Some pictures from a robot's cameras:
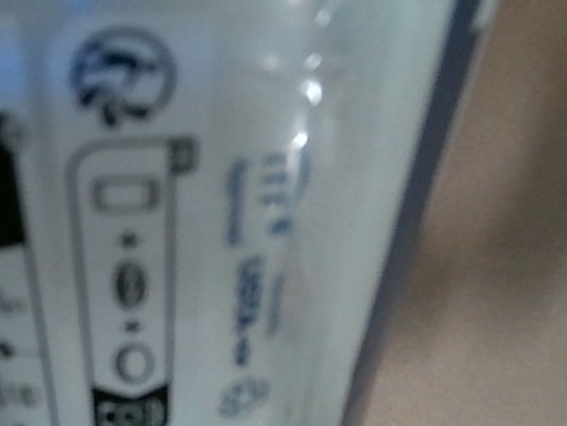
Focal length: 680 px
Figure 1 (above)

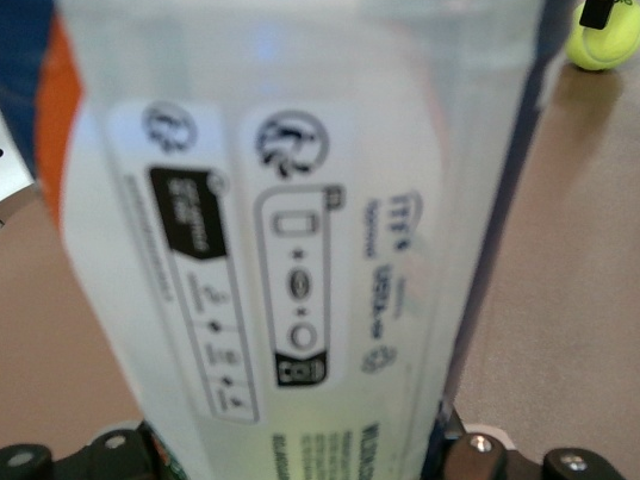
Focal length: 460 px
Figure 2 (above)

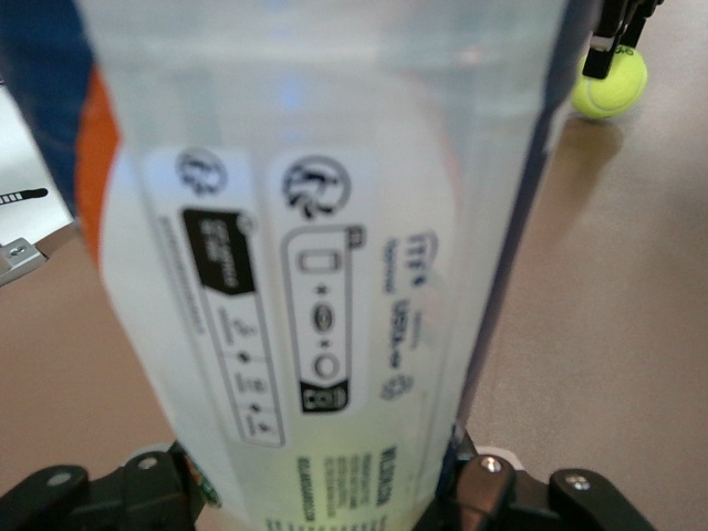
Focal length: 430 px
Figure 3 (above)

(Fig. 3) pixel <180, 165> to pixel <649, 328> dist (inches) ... 11.1
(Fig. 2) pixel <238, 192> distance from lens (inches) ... 2.2
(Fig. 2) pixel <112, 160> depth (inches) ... 2.2
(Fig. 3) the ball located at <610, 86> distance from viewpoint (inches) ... 15.7
